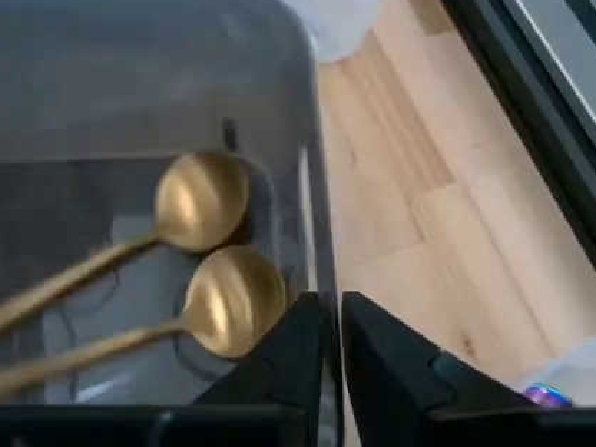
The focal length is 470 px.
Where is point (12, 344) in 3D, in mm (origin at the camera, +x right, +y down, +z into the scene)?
(-104, 44, 167)

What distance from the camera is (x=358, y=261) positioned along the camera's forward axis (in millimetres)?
189

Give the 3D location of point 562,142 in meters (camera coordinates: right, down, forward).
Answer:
(0.110, -0.034, 0.195)

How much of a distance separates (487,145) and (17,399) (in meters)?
0.21

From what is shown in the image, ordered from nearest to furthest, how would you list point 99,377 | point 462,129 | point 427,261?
point 99,377 → point 427,261 → point 462,129

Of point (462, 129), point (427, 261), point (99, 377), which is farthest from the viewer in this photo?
point (462, 129)

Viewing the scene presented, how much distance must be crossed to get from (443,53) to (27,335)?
0.717 feet

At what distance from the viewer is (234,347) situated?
15.0 centimetres

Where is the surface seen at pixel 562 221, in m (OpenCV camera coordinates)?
(0.112, -0.001, 0.198)

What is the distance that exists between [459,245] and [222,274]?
99 mm

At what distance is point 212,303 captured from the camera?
0.15 metres

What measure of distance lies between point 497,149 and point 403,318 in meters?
0.09

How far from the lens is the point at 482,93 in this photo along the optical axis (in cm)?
22.0

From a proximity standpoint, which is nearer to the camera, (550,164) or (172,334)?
(172,334)

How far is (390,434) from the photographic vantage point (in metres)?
0.08

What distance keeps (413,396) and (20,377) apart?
154 millimetres

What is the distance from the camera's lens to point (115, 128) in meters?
0.18

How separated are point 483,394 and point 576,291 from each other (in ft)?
0.51

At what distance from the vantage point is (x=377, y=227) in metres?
0.19

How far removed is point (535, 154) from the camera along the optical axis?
20.6 centimetres

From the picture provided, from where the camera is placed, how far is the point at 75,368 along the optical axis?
164 millimetres

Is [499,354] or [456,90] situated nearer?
[499,354]

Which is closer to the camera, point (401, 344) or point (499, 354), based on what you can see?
point (401, 344)
